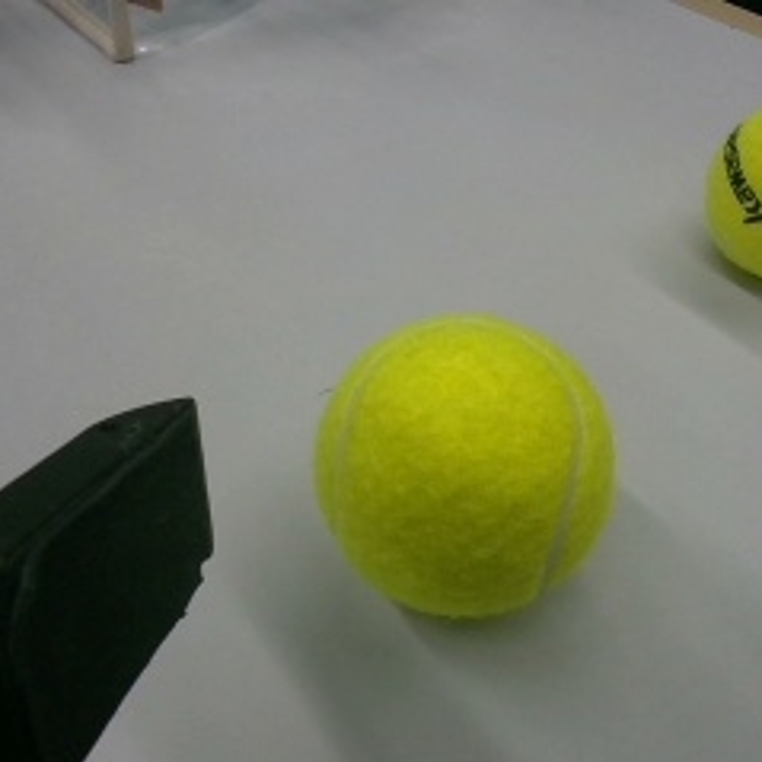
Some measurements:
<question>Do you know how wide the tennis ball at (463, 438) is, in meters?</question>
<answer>0.061 m</answer>
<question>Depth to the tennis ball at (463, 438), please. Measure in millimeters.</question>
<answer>127 mm</answer>
